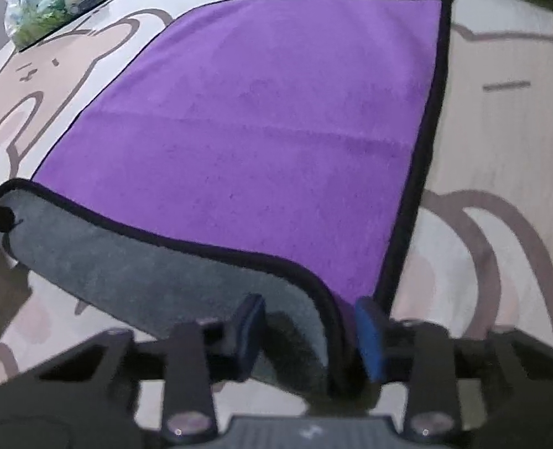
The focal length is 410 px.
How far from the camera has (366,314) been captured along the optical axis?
0.362 feet

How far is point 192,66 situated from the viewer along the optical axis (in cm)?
32.7

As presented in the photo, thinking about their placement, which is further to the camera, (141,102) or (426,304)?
(141,102)

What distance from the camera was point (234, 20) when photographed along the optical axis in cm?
35.9

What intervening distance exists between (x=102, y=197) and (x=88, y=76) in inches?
8.42

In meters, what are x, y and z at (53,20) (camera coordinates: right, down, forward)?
(-0.367, -0.320, 0.533)

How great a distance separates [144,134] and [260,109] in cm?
9.0

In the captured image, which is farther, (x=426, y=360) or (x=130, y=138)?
(x=130, y=138)

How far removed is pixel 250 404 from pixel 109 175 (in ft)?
0.61

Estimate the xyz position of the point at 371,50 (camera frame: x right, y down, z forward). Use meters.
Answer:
(0.068, -0.129, 0.279)

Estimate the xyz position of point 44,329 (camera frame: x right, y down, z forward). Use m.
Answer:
(-0.144, 0.065, 0.220)

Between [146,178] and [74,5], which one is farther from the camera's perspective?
[74,5]

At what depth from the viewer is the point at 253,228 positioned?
21.6 centimetres

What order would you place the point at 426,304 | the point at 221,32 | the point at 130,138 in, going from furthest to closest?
the point at 221,32, the point at 130,138, the point at 426,304

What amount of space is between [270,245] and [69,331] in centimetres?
13.1

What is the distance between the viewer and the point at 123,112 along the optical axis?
1.034ft

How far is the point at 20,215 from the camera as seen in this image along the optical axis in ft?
0.84

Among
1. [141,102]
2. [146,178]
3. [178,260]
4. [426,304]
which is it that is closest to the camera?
[426,304]

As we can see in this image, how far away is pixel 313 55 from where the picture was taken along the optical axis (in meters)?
0.29

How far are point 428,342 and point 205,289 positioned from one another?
0.405 ft

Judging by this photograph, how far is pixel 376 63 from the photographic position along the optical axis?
0.27 m

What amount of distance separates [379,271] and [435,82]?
139 millimetres

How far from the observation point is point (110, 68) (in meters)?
0.39
